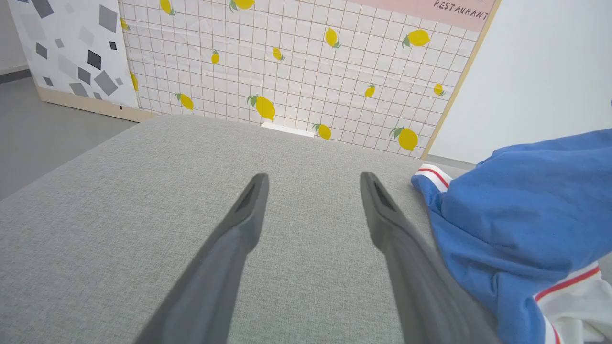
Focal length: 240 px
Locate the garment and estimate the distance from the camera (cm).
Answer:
(526, 210), 21.4 centimetres
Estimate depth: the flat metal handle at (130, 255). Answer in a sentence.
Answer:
I don't see a flat metal handle.
